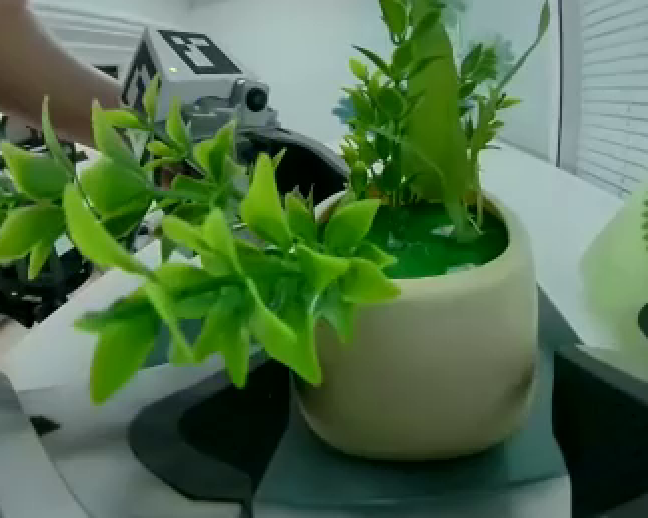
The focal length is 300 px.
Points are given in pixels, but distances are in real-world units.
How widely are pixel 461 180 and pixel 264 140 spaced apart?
0.173m

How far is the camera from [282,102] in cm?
244.5

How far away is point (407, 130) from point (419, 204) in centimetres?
2.8

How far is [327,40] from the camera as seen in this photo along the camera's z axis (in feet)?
6.903

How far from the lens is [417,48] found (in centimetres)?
8.6

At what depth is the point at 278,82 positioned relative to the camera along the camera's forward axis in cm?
236.3

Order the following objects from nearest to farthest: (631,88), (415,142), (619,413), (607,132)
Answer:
(619,413), (415,142), (631,88), (607,132)

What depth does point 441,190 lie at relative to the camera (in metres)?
0.101

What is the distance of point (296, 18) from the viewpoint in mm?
2066

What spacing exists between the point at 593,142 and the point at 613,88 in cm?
9.4

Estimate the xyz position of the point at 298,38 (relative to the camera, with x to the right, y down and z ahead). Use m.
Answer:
(-0.324, -1.765, 2.144)

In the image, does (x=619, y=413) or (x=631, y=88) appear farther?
(x=631, y=88)

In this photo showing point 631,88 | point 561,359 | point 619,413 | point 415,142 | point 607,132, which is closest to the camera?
point 619,413

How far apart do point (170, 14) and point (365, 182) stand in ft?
10.215

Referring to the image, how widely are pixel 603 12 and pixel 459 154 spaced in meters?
0.426

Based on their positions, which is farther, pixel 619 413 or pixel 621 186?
pixel 621 186

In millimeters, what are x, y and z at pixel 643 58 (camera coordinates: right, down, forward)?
(342, -213, 159)

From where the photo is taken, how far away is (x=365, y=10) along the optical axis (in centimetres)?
192.0

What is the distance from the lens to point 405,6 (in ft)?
0.271

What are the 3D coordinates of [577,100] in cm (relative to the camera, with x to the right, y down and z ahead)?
(38.9, -24.2, 31.6)

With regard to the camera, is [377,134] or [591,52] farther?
[591,52]

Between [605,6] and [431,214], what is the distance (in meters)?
0.444

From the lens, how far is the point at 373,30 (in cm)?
198.5
